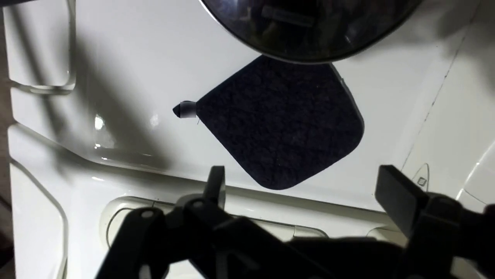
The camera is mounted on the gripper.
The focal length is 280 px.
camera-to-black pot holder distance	14 in
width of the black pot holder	6 in
